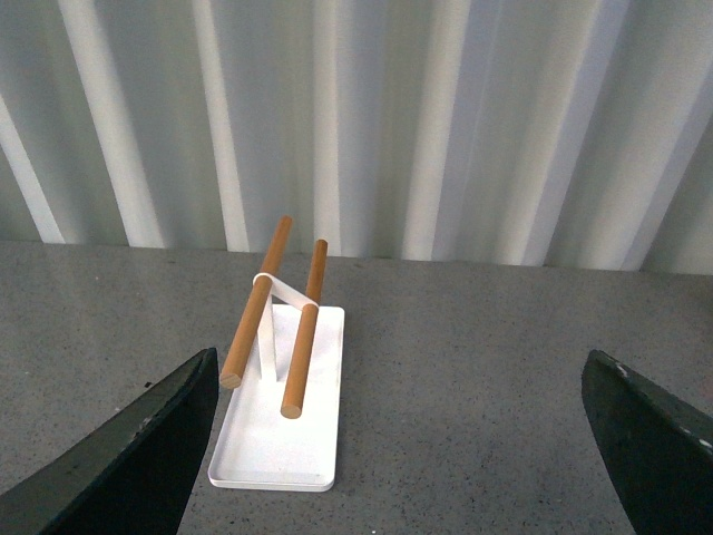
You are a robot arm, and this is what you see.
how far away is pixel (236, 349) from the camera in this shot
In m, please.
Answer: 0.302
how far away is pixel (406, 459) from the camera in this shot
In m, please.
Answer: 0.398
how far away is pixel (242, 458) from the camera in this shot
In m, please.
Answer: 0.388
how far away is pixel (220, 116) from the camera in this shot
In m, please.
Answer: 0.577
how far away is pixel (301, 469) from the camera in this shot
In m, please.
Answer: 0.383
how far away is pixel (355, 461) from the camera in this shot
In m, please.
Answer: 0.393
